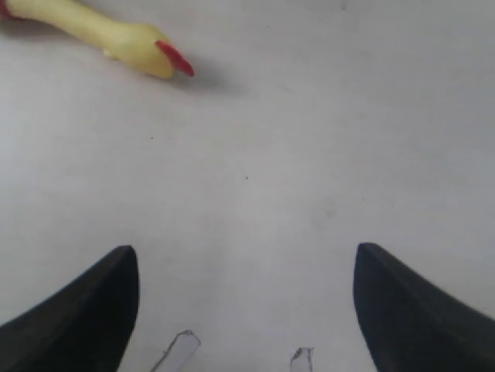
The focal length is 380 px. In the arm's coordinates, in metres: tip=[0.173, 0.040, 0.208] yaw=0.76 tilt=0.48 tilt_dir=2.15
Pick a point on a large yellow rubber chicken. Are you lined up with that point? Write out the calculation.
Large yellow rubber chicken: pixel (138, 44)
Going straight down, the gripper lands at: (216, 234)
Error right in the picture ≈ -0.067 m
Error up in the picture ≈ 0.148 m
Picture right, in the arm's axes = (cos(yaw), sin(yaw)) = (cos(0.76), sin(0.76)) = (0.725, 0.689)
Picture up, in the arm's axes = (-sin(yaw), cos(yaw)) = (-0.689, 0.725)
Move = error right × picture right + error up × picture up = -0.067 × (0.725, 0.689) + 0.148 × (-0.689, 0.725) = (-0.151, 0.061) m
New position = tip + move = (0.173, 0.040) + (-0.151, 0.061) = (0.022, 0.101) m
Distance to move = √((-0.151)² + 0.061²) = 0.163 m
Lined up (within 0.02 m)? 0.163 ≥ 0.02, so no
